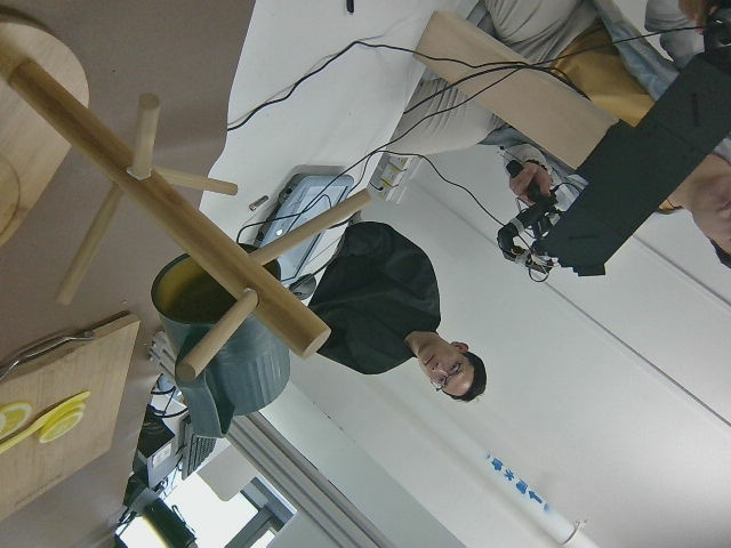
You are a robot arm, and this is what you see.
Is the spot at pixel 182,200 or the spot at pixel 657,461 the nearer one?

The spot at pixel 182,200

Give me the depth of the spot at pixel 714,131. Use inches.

Roughly 33.0 inches

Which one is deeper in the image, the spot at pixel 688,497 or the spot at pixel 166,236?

The spot at pixel 688,497

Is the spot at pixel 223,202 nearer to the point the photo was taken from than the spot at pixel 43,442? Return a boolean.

False

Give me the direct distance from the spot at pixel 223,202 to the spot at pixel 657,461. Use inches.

Roughly 97.7 inches

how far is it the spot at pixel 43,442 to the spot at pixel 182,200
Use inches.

Roughly 20.8 inches

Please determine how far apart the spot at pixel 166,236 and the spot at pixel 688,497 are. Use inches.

Roughly 107.8 inches

